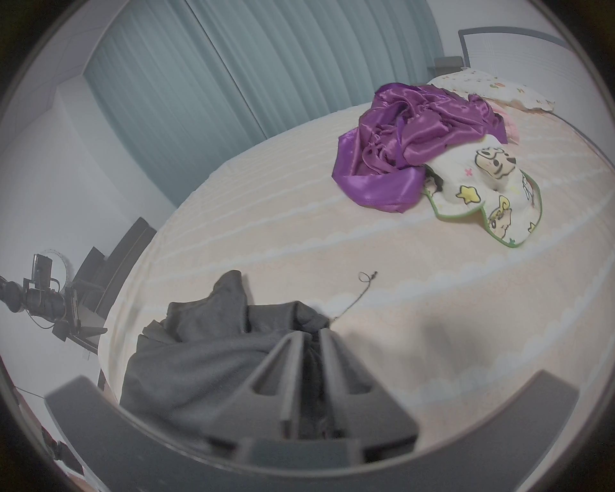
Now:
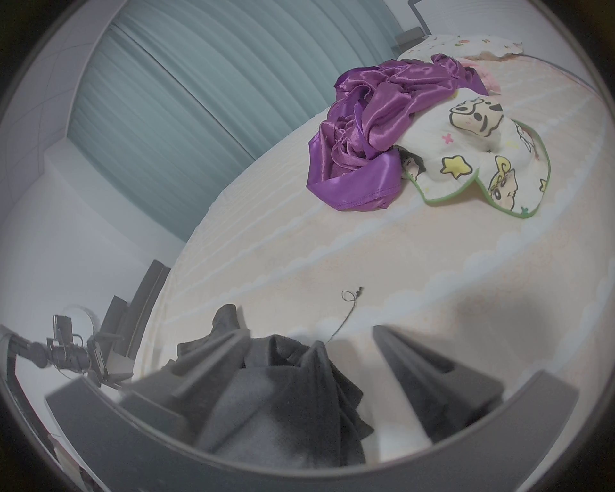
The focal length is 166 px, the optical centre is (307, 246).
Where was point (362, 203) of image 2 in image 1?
[383, 204]
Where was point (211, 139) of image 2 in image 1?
[227, 108]
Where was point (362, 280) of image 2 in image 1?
[377, 266]
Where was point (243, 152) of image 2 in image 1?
[256, 128]
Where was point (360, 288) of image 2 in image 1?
[375, 272]
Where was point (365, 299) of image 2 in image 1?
[378, 282]
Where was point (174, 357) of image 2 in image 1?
[159, 318]
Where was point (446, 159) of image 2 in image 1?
[463, 187]
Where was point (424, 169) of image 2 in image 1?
[440, 189]
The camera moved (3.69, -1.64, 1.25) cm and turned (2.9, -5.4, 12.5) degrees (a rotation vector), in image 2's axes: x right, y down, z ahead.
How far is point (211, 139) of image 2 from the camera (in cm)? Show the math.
In image 1: (227, 108)
Lens distortion: too large to triangulate
Depth by eye: about 119.4 cm
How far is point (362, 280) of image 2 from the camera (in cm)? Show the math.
In image 1: (377, 266)
Lens distortion: small
Without the rotation = (377, 266) rotated by (-2.9, 5.4, -12.5) degrees = (400, 257)
Disparity in x = 400 - 362 = 38 px
Pixels from centre = 400 - 307 = 93 px
Depth = (focal length * move right - pixels from centre * move ahead) / disparity = (166 * 3.69 - 93 * 1.25) / 38 = (612.54 - 116.25) / 38 = 496.29 / 38 = 13.1 cm
